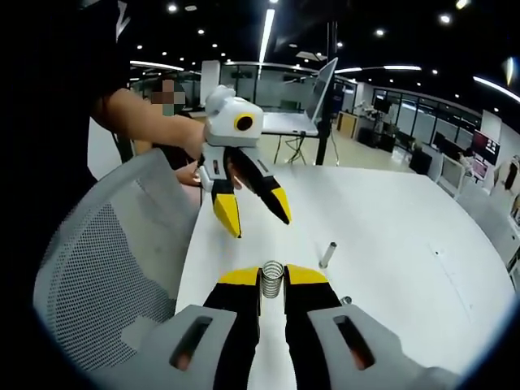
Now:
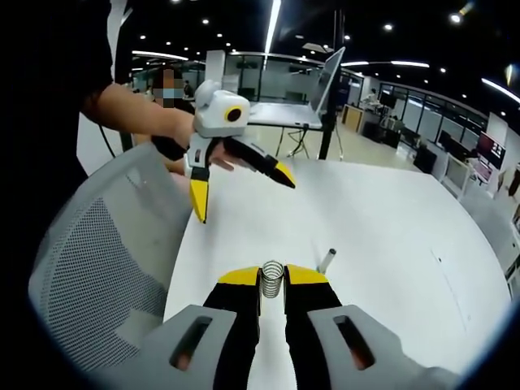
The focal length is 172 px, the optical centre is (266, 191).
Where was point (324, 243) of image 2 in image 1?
[325, 241]
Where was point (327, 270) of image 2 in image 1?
[329, 263]
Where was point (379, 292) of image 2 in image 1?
[381, 286]
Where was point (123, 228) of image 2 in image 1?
[132, 232]
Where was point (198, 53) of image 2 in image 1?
[194, 63]
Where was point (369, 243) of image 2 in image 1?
[368, 241]
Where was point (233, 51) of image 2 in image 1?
[228, 61]
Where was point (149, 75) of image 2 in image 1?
[144, 86]
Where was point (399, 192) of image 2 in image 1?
[395, 193]
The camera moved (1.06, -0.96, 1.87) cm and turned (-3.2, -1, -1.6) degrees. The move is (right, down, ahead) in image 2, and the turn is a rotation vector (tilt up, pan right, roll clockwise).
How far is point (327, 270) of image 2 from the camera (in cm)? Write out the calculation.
Match in image 1: (329, 263)
Lens distortion: too large to triangulate
Estimated depth ≈ 25.3 cm
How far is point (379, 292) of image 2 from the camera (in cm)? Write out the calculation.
Match in image 1: (381, 286)
Lens distortion: too large to triangulate
Estimated depth ≈ 20.7 cm
